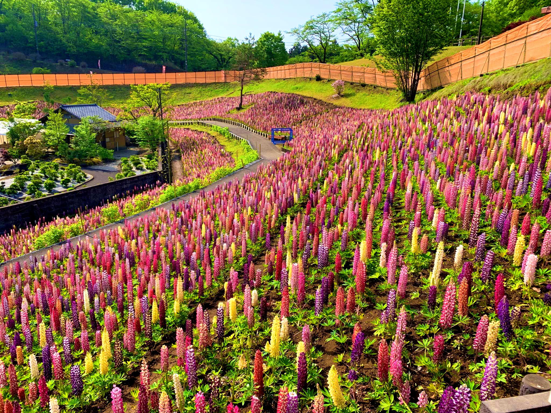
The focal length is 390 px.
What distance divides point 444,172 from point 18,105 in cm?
6168

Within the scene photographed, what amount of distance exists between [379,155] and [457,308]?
10.4m

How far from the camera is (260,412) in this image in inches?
205

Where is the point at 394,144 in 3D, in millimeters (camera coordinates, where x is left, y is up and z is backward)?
(-5153, 2673, -16734)

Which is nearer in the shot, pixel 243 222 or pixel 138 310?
pixel 138 310

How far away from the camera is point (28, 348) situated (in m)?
8.78

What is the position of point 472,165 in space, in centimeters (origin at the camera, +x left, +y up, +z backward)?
(-560, 117, -1096)

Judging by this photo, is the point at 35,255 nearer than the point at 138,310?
No

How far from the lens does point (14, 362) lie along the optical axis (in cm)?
855

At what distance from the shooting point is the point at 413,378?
541 centimetres

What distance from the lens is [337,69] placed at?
2397 inches

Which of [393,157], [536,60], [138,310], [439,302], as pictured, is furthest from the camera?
[536,60]

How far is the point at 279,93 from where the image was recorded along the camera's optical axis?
206 feet

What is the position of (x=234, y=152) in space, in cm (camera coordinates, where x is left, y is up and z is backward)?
(429, 573, -4069)

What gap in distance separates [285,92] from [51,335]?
6089 cm

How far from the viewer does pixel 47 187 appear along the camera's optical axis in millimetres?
31438

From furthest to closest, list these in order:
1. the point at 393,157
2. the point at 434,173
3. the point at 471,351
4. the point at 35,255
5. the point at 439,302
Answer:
1. the point at 35,255
2. the point at 393,157
3. the point at 434,173
4. the point at 439,302
5. the point at 471,351

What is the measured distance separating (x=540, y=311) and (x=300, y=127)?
41.7m

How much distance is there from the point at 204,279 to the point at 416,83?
37.2m

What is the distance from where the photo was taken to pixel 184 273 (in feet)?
31.4

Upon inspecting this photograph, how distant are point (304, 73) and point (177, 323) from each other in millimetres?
66088

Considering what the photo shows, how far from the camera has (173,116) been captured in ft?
223

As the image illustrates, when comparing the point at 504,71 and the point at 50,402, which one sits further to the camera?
the point at 504,71
